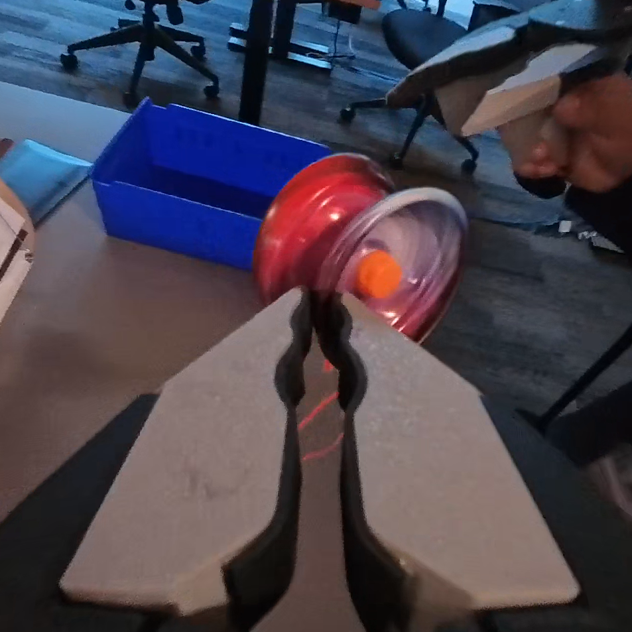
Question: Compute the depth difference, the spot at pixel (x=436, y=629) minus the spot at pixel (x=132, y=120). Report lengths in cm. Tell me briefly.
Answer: Looks like -70.1 cm.

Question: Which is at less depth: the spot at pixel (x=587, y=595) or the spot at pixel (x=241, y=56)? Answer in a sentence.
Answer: The spot at pixel (x=587, y=595) is nearer.

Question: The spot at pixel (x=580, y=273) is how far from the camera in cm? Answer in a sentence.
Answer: It's about 225.7 cm away.

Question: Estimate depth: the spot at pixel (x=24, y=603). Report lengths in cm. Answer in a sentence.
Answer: It's about 6.2 cm away.

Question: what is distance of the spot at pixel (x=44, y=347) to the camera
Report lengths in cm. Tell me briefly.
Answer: Maybe 60.9 cm.

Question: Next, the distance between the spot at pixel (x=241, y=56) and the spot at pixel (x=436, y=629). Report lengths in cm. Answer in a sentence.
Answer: I'd say 321.1 cm.

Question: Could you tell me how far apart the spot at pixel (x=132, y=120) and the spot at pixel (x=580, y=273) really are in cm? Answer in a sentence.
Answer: They're about 203.7 cm apart.

